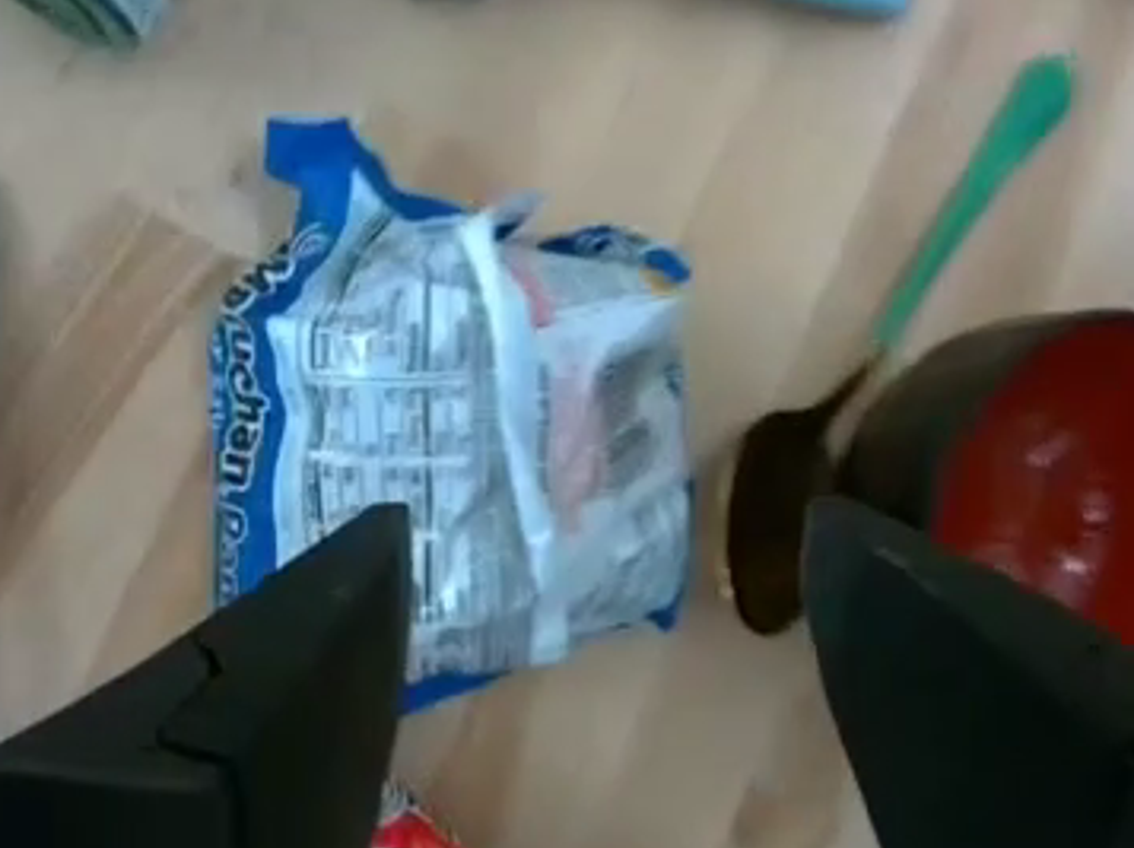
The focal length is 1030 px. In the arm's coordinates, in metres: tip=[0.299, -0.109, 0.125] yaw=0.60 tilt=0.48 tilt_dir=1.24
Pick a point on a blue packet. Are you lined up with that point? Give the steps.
Blue packet: at (462, 446)
Spot straight below the gripper: (393, 434)
Offset right in the image: about 0.012 m
Offset up in the image: about -0.002 m
Image right, in the arm's axes = (cos(yaw), sin(yaw)) = (cos(0.60), sin(0.60)) = (0.825, 0.565)
Image up, in the arm's axes = (-sin(yaw), cos(yaw)) = (-0.565, 0.825)
Move = offset right * image right + offset up * image up = 0.012 * (0.825, 0.565) + (-0.002) * (-0.565, 0.825) = (0.011, 0.005) m
New position = tip + move = (0.299, -0.109) + (0.011, 0.005) = (0.310, -0.104) m
Length of the move = sqrt(0.011^2 + 0.005^2) = 0.012 m
Lined up (within 0.02 m)? 0.012 < 0.02, so yes
